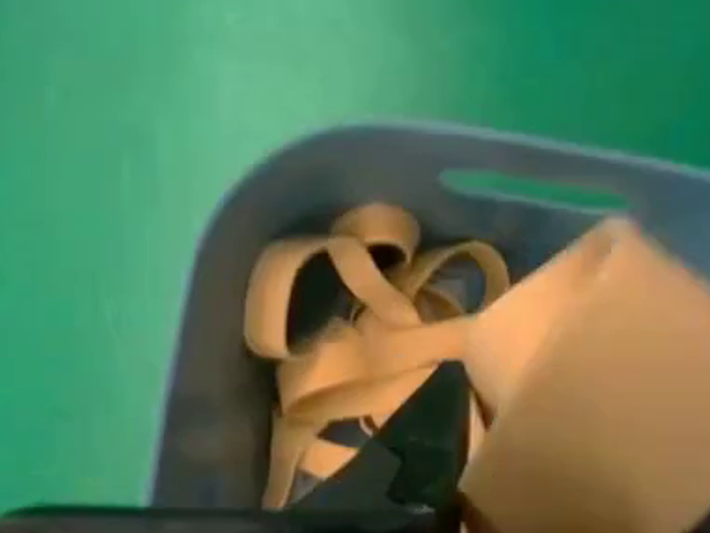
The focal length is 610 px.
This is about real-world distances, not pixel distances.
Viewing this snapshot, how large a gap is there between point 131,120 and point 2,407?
5.36 inches

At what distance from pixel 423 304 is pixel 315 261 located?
6.0cm

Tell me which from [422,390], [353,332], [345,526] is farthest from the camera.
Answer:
[353,332]

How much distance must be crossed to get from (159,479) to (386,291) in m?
0.09

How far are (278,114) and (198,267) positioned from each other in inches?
5.56

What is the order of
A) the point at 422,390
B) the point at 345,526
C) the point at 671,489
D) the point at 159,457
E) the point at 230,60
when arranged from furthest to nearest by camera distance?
the point at 230,60, the point at 159,457, the point at 422,390, the point at 671,489, the point at 345,526

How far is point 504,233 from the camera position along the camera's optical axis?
24.5cm

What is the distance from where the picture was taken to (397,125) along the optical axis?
0.509ft

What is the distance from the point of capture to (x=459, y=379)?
9.1 cm

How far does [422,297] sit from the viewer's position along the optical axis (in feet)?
0.83

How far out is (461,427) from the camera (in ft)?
0.24

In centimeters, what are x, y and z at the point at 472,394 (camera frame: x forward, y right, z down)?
(9.2, 1.8, 2.0)

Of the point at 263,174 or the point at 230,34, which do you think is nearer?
the point at 263,174

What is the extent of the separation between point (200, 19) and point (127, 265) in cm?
11.6

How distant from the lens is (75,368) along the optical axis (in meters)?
0.27

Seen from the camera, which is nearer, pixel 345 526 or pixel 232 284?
pixel 345 526

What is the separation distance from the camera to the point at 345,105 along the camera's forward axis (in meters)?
0.28

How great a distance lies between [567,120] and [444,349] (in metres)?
0.15

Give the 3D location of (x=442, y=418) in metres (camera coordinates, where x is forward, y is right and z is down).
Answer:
(0.076, 0.011, 0.019)

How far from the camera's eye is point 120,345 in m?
0.27

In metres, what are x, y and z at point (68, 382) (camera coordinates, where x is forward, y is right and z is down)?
(0.271, -0.124, 0.051)

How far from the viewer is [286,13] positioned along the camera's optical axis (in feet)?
0.94

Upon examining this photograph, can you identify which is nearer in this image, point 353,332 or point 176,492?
point 176,492
